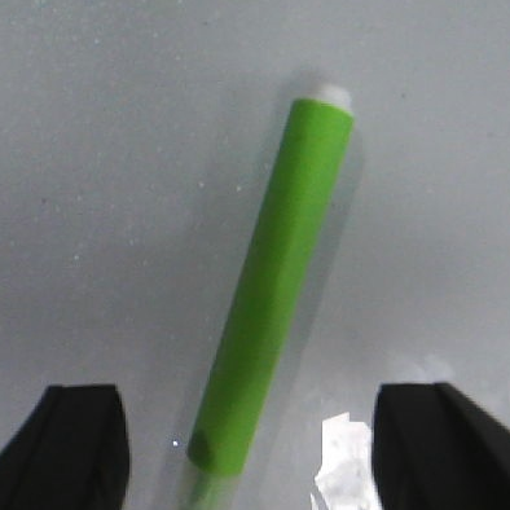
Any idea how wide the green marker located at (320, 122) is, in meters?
0.016
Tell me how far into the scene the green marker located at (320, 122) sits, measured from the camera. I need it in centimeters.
16.1
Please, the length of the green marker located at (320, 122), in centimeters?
10.8
